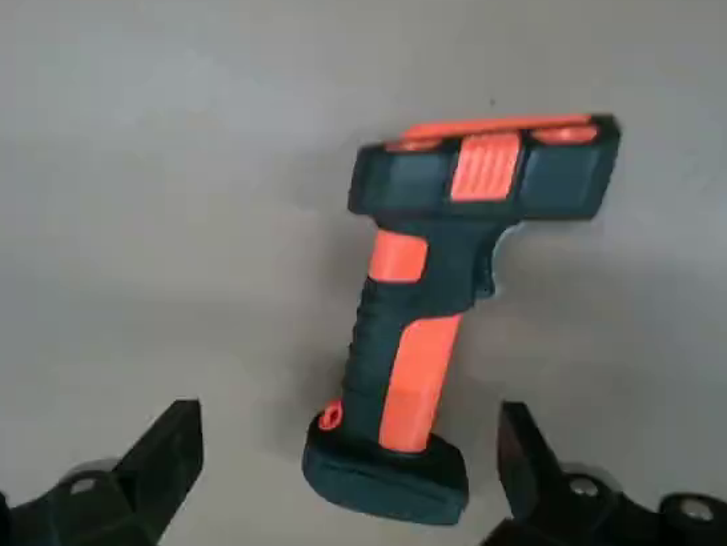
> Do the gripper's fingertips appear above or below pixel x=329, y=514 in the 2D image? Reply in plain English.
In the 2D image, the gripper's fingertips are above pixel x=329, y=514.
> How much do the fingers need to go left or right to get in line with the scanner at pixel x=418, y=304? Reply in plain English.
Just about 2.3 cm to the right.
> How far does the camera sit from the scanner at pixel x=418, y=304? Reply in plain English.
The scanner at pixel x=418, y=304 sits about 20.8 cm away.
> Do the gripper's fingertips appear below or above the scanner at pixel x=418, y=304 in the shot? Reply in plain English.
In the shot, the gripper's fingertips are below the scanner at pixel x=418, y=304.
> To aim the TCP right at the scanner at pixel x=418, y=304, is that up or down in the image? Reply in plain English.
In the picture, up.
